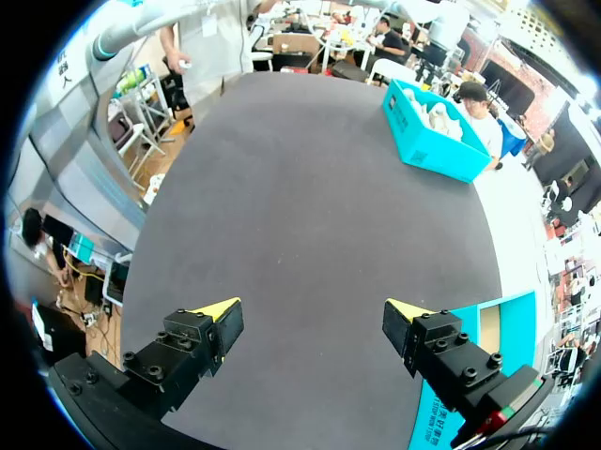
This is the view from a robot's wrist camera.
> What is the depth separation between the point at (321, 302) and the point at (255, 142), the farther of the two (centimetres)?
About 14.9cm.
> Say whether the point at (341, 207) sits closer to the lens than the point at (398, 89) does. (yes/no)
Yes.
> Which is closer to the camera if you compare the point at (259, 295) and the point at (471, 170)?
The point at (259, 295).
